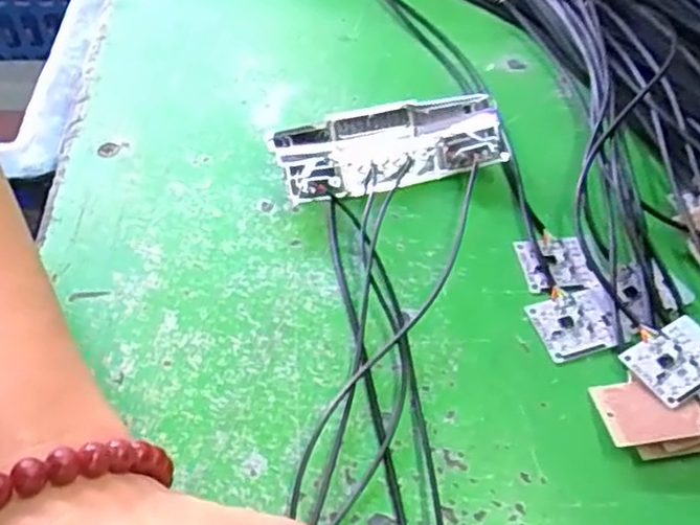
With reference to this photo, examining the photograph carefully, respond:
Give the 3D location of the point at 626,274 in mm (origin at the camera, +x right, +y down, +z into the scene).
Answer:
(107, 5, 280)

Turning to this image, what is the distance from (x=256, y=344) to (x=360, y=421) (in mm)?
48

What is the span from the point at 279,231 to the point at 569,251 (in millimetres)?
117

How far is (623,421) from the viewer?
0.238 meters

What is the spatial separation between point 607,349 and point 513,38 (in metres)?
0.192

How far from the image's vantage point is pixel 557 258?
287 millimetres

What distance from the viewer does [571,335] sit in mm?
265

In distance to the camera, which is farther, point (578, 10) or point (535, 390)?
point (578, 10)

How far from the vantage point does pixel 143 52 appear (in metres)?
0.367

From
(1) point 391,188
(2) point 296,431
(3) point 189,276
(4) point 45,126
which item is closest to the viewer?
(2) point 296,431

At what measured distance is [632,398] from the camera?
0.246 metres

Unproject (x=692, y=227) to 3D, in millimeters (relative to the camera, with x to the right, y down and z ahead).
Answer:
(137, -14, 289)

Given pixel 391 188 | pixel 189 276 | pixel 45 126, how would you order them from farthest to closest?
1. pixel 45 126
2. pixel 391 188
3. pixel 189 276

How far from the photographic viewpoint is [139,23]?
38.6 cm

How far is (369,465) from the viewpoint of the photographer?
23.1cm

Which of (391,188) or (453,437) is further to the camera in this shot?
(391,188)

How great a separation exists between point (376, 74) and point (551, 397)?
189 millimetres

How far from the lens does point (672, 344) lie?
10.00 inches

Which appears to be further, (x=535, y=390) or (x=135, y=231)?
(x=135, y=231)

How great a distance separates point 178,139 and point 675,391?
0.744 ft

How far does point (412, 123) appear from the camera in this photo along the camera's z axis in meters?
0.323

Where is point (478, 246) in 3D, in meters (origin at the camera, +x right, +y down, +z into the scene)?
(0.052, -0.007, 0.291)

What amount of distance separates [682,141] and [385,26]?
0.162m
